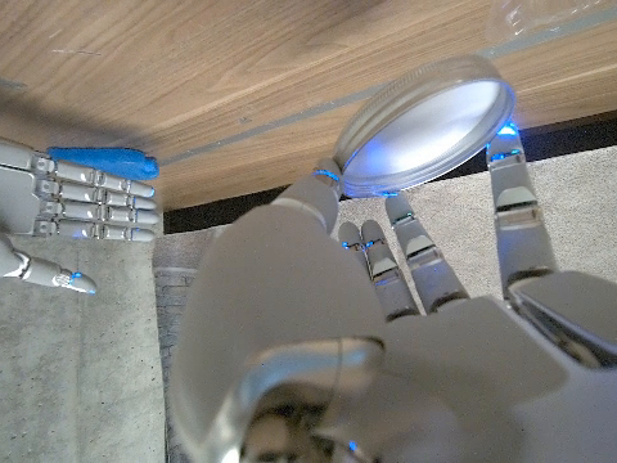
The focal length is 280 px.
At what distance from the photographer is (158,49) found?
0.28 metres

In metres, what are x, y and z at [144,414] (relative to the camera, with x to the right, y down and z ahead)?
(-0.493, 0.512, 0.877)

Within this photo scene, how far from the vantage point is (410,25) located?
0.816 ft

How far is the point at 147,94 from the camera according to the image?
33.9 cm

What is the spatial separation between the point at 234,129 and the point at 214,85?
95mm

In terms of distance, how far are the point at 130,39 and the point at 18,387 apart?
79.1 cm

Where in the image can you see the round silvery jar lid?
(431, 121)

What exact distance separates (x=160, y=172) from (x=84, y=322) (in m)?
0.48

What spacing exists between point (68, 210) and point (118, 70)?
15.7cm

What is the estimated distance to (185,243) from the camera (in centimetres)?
78.5

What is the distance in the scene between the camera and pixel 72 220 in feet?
1.15

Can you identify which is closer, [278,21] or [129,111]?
[278,21]

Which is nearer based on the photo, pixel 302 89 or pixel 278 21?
pixel 278 21

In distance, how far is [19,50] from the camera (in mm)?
276

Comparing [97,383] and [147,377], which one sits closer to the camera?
[97,383]

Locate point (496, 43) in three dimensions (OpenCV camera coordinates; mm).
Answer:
(182, -166, 269)

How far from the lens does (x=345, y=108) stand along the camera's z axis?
1.233 feet

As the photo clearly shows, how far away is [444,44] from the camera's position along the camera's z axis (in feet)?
0.89
